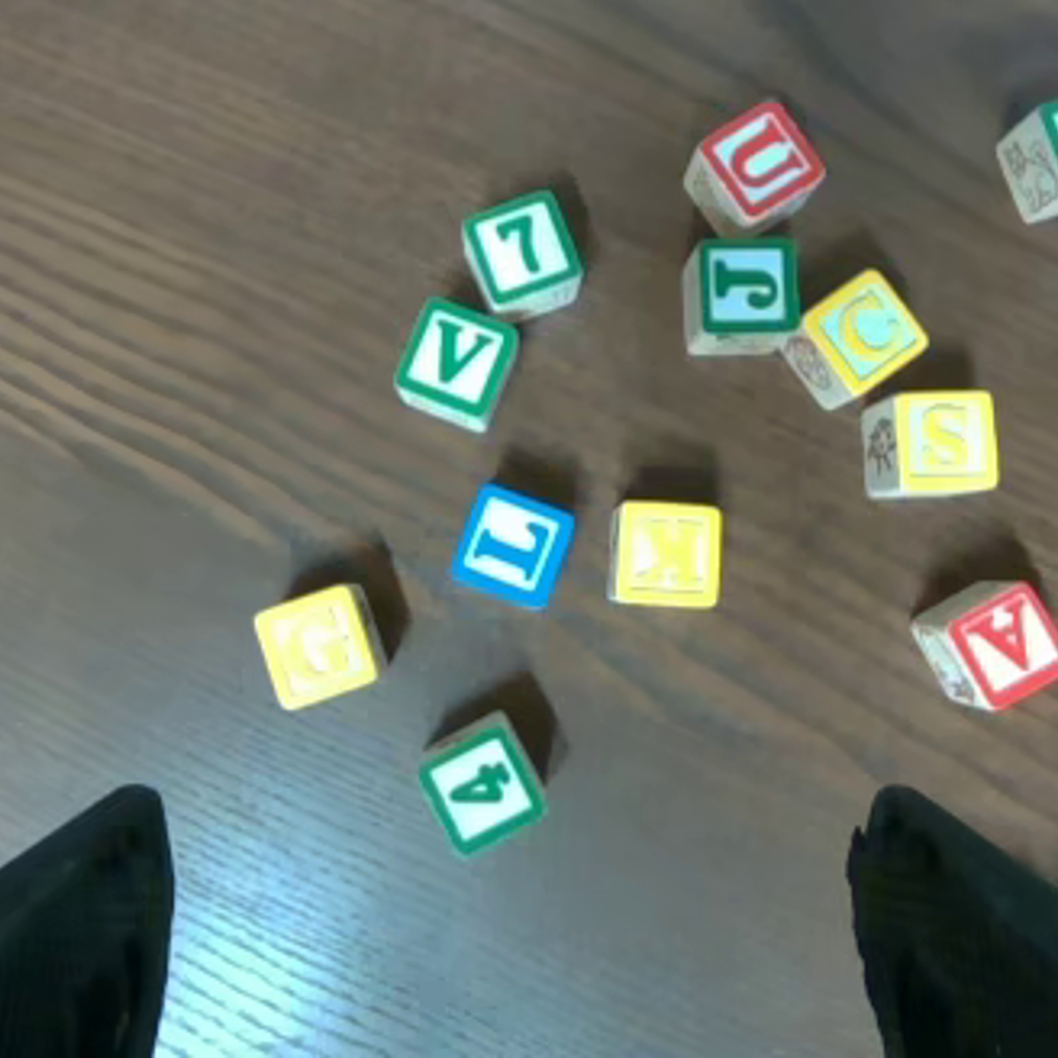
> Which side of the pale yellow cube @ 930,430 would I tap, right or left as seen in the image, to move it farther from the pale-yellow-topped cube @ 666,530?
left
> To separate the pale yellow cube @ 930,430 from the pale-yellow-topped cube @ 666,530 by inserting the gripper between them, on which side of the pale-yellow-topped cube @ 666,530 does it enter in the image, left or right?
right
